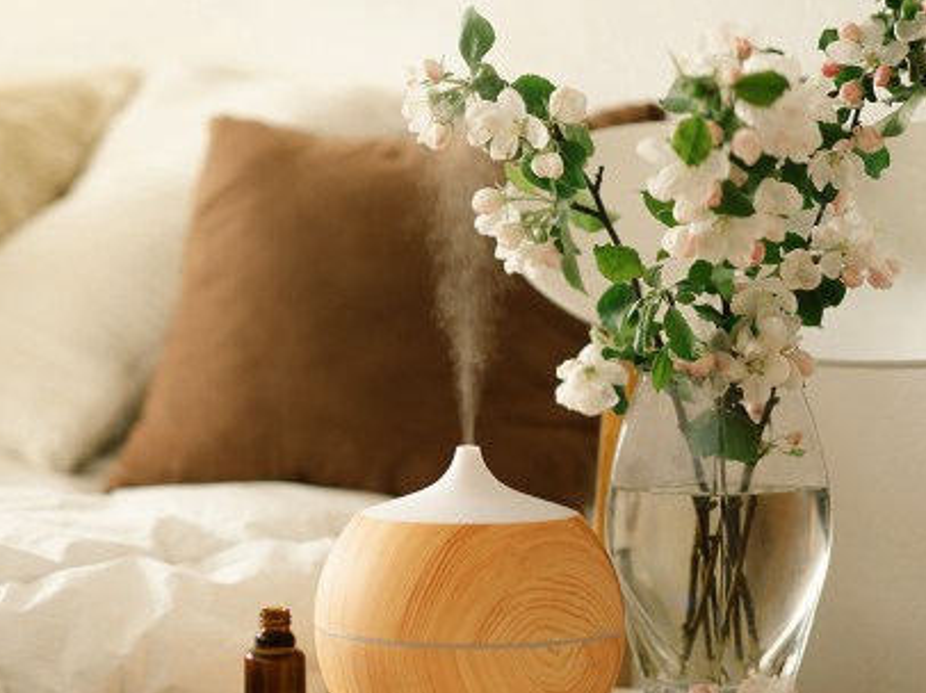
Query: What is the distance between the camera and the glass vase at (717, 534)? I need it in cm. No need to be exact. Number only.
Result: 170
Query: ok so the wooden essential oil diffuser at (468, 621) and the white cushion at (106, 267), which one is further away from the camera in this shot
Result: white cushion
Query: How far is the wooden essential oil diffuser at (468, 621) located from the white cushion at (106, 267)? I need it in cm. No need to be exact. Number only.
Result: 84
